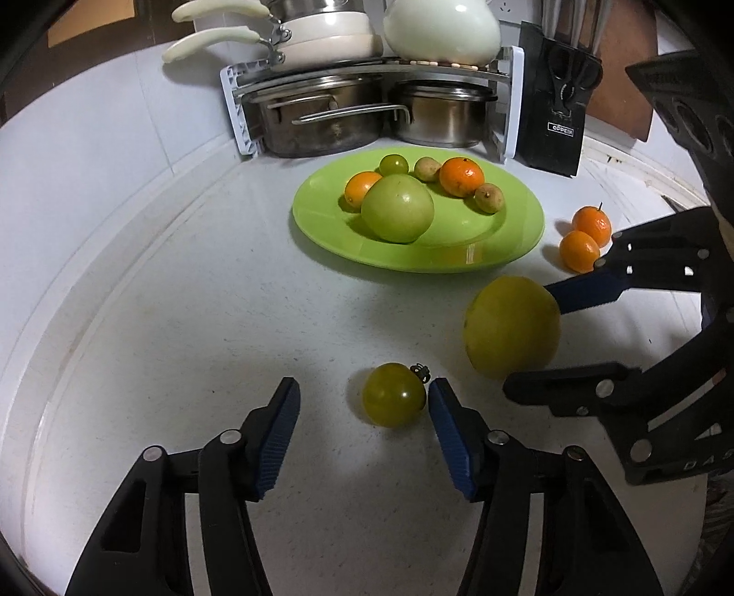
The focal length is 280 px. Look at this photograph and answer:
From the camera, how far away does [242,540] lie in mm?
39

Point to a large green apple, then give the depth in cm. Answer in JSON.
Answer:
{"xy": [397, 209], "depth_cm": 17.0}

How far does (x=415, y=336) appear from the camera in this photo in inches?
6.21

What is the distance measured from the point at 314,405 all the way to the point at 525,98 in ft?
1.443

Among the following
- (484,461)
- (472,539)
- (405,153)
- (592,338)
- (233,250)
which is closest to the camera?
(484,461)

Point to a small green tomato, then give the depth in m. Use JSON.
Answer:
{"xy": [393, 394], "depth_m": 0.113}

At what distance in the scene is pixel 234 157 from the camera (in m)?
0.370

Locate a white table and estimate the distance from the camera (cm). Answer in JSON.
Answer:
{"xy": [184, 321], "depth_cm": 18.0}

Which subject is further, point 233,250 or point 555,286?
point 233,250

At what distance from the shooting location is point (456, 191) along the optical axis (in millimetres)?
231

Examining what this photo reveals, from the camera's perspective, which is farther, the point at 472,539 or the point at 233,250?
the point at 233,250

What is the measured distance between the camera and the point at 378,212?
0.173 m

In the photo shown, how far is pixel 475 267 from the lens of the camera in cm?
16.1

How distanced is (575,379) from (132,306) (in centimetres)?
31.6

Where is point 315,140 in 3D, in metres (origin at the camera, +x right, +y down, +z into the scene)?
(-0.065, -0.233, 0.330)

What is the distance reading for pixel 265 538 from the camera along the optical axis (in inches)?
3.65

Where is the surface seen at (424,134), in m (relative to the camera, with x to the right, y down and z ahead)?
(0.087, -0.255, 0.343)

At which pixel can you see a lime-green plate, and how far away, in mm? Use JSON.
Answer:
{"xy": [505, 234], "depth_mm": 191}

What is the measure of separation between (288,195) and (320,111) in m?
0.133

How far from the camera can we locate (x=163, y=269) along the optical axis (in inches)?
8.90

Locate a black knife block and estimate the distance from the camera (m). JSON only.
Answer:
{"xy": [558, 115], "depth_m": 0.240}

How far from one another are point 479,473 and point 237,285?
195mm
